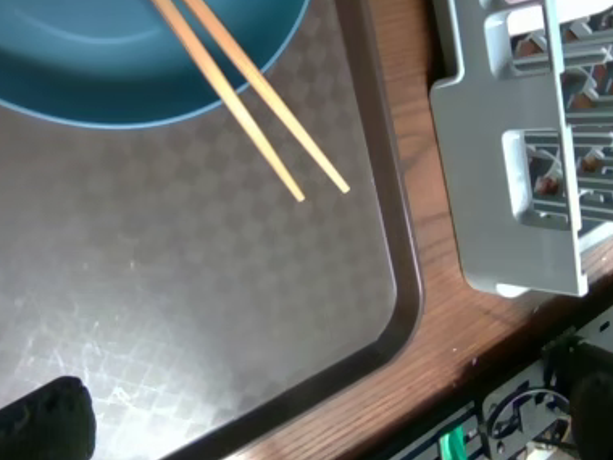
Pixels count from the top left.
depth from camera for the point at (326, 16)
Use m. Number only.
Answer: 0.316
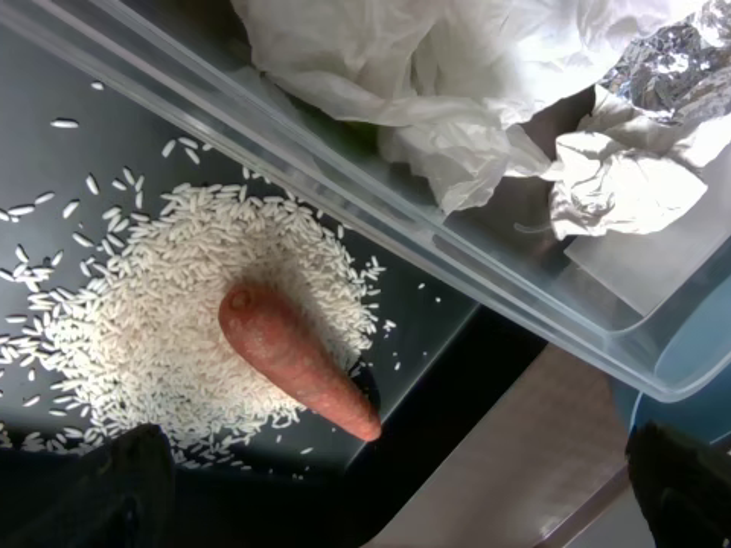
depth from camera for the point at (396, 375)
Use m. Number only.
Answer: 0.267
